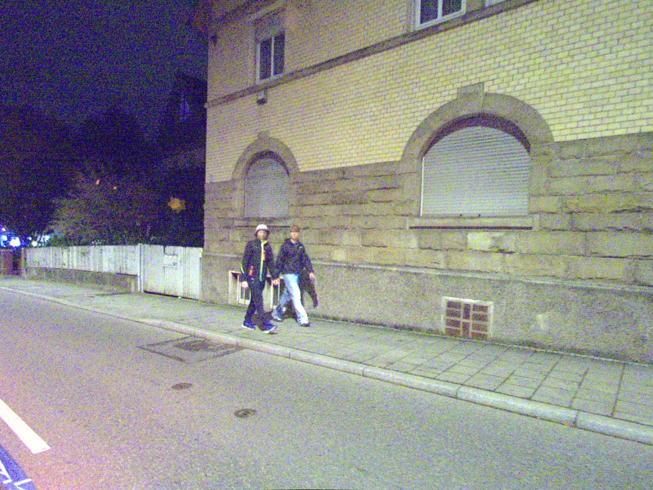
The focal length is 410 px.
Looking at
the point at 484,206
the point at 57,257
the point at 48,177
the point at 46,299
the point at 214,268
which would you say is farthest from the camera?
the point at 48,177

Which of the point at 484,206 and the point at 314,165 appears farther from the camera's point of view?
the point at 314,165

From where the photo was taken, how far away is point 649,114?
16.1 feet

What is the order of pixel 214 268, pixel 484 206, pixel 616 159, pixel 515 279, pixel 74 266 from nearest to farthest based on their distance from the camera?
pixel 616 159, pixel 515 279, pixel 484 206, pixel 214 268, pixel 74 266

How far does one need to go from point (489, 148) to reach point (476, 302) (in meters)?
2.25

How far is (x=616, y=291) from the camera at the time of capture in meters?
5.04

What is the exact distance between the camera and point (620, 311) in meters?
5.00

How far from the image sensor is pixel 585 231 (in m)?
5.26

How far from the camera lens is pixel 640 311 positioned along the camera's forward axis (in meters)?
4.85

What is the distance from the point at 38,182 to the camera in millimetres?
28011

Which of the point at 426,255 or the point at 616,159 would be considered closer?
the point at 616,159

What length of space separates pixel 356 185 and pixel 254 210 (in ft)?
10.4

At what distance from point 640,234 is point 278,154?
21.7 ft

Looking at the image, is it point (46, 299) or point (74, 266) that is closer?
point (46, 299)

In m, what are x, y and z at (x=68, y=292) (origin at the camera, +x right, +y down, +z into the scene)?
(-8.81, 1.58, 13.61)

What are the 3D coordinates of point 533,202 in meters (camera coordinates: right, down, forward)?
(2.91, -0.58, 5.85)

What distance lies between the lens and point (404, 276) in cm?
680

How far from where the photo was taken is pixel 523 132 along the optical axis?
5.96 metres

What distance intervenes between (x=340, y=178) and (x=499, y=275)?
10.8ft

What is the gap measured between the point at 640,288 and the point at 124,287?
1323 centimetres

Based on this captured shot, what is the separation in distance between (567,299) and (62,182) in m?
31.3

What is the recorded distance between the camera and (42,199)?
1070 inches

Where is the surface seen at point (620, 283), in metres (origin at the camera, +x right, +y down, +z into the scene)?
(3.51, 0.45, 5.00)
